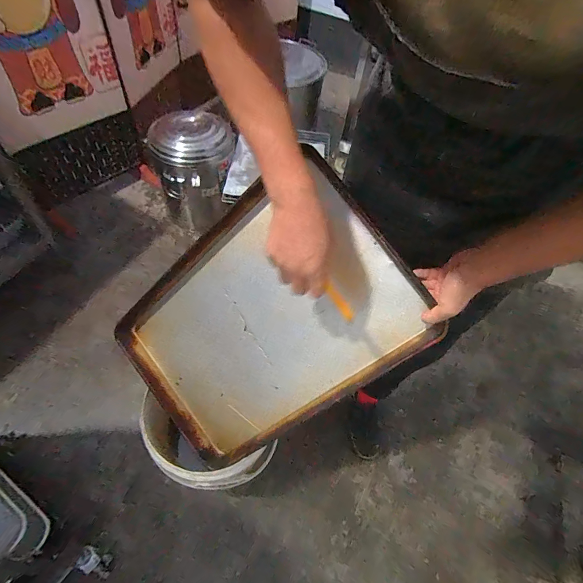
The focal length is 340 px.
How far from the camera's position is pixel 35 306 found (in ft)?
4.639

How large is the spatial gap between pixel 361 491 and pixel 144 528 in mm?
617

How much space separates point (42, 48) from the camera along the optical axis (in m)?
1.179

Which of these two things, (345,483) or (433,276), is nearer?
(433,276)

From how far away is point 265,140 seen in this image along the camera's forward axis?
1.394 feet

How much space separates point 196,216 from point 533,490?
1.611m

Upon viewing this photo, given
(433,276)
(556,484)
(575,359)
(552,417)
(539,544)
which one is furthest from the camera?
(575,359)

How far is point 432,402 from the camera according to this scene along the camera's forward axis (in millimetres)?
1235

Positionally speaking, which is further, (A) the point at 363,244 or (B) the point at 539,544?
(B) the point at 539,544

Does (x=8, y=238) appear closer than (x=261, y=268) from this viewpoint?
No

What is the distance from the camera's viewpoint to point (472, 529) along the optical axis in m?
1.018

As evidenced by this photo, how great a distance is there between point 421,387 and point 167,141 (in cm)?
135.4

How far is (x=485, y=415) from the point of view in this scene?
1.235 meters

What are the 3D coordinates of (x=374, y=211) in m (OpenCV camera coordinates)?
(0.150, -0.145, 0.622)

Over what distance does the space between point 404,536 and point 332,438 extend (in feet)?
1.065

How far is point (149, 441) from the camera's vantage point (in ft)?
2.429

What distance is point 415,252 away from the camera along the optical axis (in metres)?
0.662

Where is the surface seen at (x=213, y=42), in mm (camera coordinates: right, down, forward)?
(-90, -287, 399)

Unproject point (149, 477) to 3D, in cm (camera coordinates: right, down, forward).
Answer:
(-40.6, 53.0, 97.3)

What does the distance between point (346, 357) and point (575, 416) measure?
1.226 metres

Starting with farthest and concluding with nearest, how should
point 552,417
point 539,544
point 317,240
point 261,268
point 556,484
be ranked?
point 552,417
point 556,484
point 539,544
point 261,268
point 317,240

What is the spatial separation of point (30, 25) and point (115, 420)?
131.4 cm

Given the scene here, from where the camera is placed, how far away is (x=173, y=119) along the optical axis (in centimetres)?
138.6
